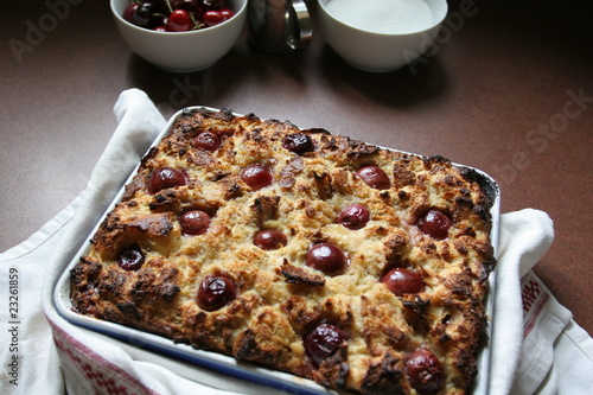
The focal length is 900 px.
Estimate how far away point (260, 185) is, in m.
0.539
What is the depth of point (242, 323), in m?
0.474
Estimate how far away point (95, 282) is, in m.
0.493
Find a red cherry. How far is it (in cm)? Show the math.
Position in the image: (403, 281)
Endpoints: (382, 279), (422, 284)
Span in pixels = sqrt((422 - 382)**2 + (284 - 279)**2) = 40 px
Actual span ~ 2.2 cm
Depth = focal length * actual span / span in pixels = 900 * 2.2 / 40 = 49.5 cm
